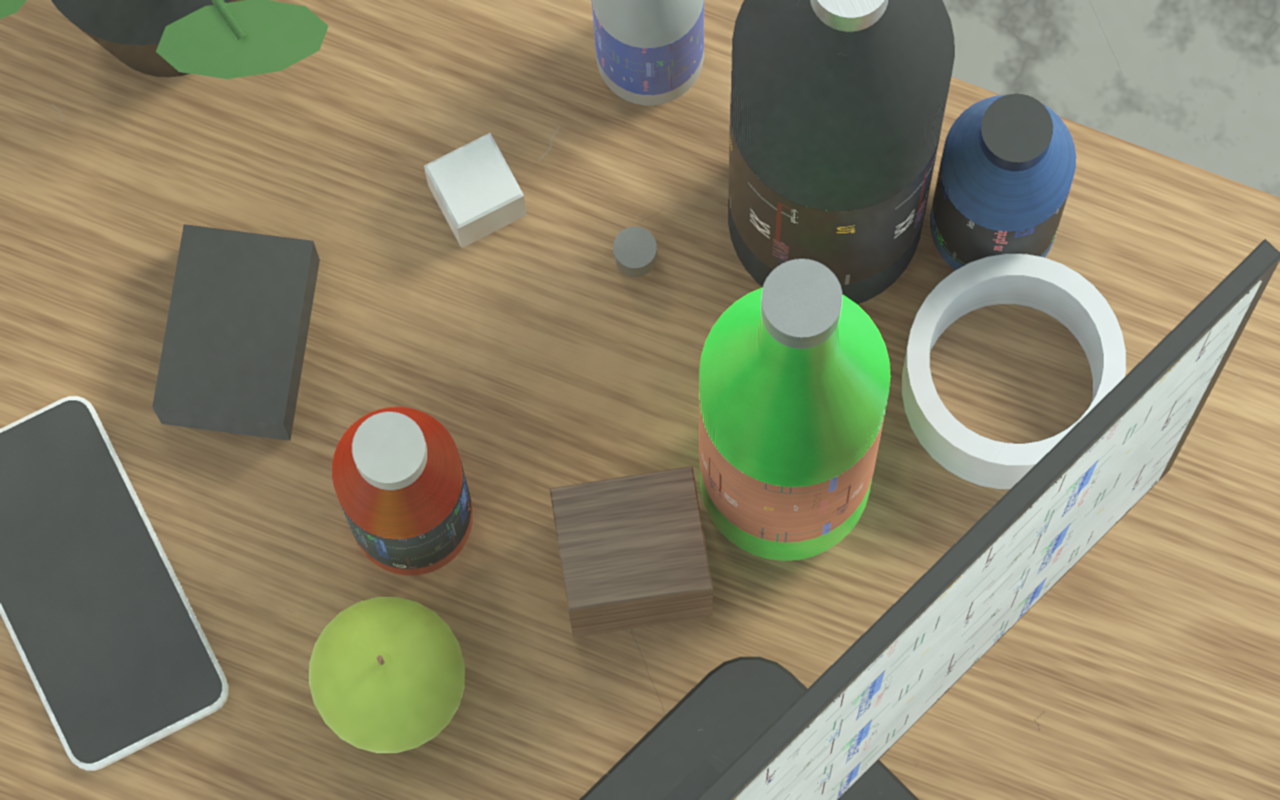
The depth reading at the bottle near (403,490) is 1.6 m.
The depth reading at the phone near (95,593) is 1.7 m.
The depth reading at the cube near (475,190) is 1.7 m.
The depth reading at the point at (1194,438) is 1.7 m.
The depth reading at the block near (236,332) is 1.7 m.
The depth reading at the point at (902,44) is 1.5 m.
